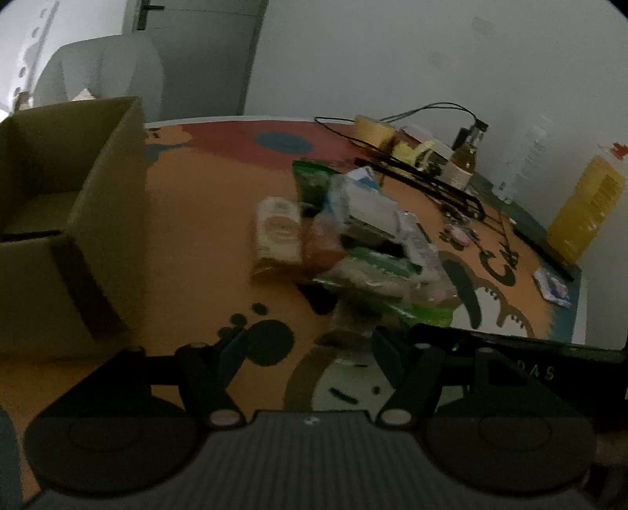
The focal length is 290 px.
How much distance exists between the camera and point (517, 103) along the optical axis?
21.92 inches

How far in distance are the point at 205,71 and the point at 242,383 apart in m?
2.003

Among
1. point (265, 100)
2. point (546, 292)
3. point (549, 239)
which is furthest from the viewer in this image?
point (265, 100)

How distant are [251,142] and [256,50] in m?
1.701

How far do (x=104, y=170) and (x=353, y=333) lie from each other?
17.5 centimetres

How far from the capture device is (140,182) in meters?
0.210

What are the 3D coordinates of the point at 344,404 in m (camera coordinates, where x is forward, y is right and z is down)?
(0.168, 0.021, 0.089)

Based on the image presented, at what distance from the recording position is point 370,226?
23.6cm

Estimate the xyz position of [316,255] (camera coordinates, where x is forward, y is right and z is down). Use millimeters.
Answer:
(213, 4, -5)

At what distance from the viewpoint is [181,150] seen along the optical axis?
352mm

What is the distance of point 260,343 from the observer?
18.5 cm

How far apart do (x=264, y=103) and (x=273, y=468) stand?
191.6cm

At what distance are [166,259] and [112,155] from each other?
10.1 cm

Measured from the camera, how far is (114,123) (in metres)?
0.204

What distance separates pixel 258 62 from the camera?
5.157 feet

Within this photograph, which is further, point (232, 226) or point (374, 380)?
point (232, 226)

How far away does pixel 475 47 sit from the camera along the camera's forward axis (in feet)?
1.908

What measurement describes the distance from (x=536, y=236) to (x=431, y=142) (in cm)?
30.2

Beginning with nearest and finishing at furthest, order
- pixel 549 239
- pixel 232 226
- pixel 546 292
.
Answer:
pixel 232 226 < pixel 546 292 < pixel 549 239

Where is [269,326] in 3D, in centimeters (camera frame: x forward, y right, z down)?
(19.7, -2.9, 4.4)

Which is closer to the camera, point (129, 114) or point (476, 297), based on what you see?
point (129, 114)

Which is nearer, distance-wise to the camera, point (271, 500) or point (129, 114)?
point (271, 500)

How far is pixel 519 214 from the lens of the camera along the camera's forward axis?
556mm
